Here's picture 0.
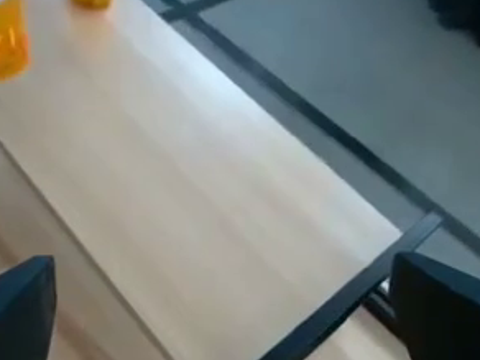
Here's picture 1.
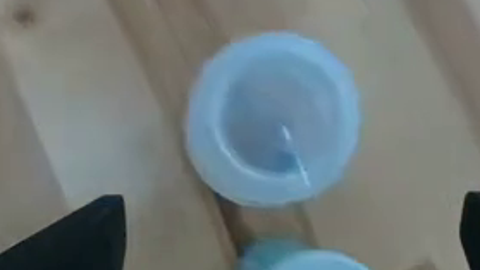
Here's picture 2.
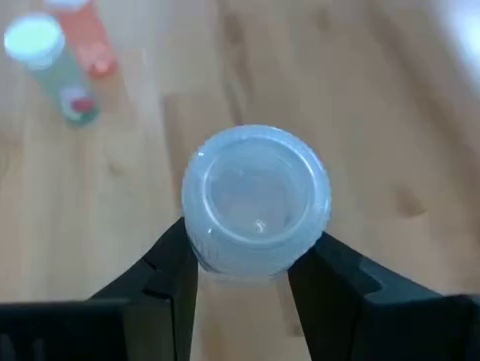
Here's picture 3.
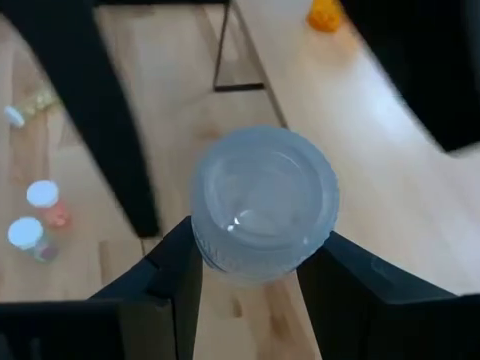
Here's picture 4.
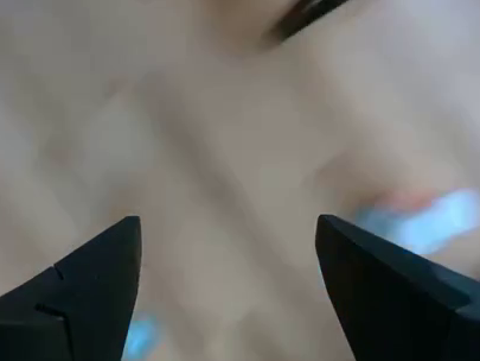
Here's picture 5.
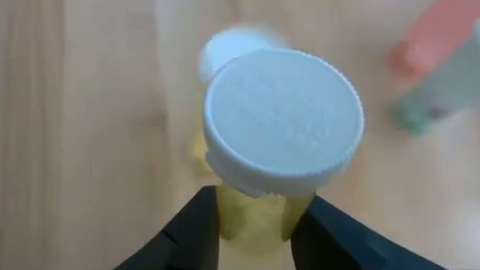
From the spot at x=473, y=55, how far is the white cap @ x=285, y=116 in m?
0.11 m
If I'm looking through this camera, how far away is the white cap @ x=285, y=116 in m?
0.06 m
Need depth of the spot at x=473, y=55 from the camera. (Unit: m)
0.13 m
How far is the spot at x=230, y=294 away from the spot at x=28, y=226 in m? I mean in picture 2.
0.12 m
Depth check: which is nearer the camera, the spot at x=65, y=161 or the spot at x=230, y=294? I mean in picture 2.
the spot at x=230, y=294
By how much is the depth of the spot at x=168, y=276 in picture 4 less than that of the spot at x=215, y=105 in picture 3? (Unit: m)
0.19 m
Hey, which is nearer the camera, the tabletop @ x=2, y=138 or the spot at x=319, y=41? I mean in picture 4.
the tabletop @ x=2, y=138
